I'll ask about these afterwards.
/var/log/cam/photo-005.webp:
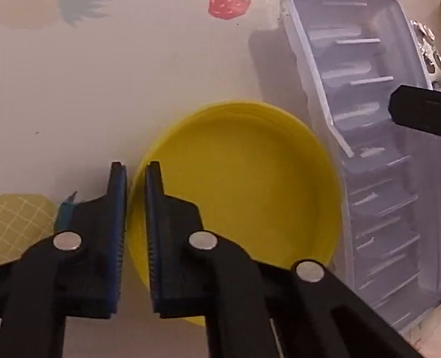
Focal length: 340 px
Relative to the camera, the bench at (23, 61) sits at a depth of 12 cm.
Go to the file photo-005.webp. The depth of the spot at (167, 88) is 14 cm.
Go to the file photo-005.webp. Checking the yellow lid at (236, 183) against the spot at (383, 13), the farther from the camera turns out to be the spot at (383, 13).
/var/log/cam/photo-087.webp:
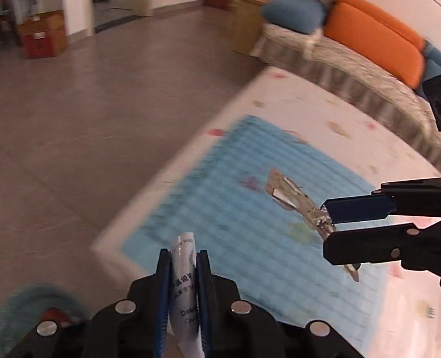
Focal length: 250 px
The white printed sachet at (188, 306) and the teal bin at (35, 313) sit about 50 cm from each other.
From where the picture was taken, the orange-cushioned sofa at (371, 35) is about 128 cm away.
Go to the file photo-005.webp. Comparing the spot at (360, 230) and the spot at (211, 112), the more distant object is the spot at (360, 230).
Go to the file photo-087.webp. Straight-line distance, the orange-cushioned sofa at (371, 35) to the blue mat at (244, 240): 176 cm.
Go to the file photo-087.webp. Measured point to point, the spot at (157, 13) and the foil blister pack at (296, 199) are 309 cm apart.
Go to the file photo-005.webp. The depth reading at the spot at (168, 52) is 14 cm.
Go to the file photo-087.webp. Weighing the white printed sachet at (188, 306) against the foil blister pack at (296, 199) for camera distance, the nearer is the white printed sachet.
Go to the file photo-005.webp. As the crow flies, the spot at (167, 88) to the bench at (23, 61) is 6 cm.
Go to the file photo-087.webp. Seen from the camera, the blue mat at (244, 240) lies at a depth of 30 cm.
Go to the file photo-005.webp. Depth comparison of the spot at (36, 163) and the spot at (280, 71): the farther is the spot at (280, 71).
